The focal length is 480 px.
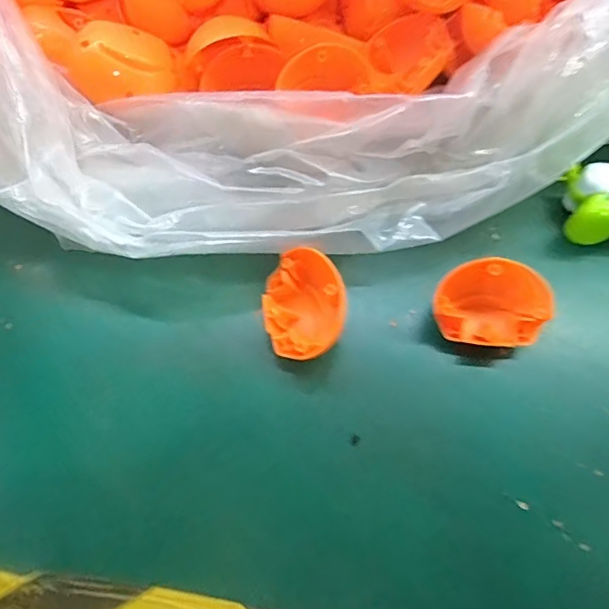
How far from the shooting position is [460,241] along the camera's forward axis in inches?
18.08

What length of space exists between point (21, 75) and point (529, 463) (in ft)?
1.605

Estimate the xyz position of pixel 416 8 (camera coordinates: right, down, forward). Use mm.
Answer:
(102, -270, 443)

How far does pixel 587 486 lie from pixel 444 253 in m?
0.220

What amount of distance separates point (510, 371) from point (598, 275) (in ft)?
0.416

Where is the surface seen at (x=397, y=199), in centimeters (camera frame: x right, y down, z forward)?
(8.2, -9.3, 43.0)

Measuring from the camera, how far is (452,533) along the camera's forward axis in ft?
1.186

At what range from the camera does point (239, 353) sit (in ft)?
1.348

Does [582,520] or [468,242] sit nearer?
[582,520]

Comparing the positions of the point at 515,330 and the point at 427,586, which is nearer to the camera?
the point at 427,586

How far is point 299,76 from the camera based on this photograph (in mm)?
415

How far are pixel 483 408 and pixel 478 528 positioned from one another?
9.1 cm

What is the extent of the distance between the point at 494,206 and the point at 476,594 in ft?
0.984

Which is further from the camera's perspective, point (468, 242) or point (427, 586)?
point (468, 242)

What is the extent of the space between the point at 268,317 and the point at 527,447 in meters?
0.230

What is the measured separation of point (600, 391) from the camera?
15.51 inches

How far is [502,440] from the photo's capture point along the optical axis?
388 mm

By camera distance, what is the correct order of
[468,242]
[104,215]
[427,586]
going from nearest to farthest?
[427,586]
[104,215]
[468,242]

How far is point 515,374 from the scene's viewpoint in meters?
0.404

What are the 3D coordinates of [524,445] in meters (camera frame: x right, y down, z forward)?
(0.174, 0.112, 0.383)

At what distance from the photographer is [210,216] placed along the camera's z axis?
397mm

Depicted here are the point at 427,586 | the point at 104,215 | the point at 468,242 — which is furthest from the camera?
the point at 468,242

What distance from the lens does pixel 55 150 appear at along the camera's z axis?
0.385 m
